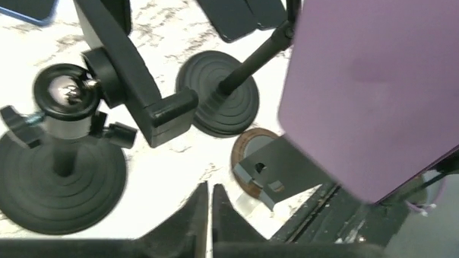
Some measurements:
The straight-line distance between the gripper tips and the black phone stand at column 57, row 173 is 176 millimeters.
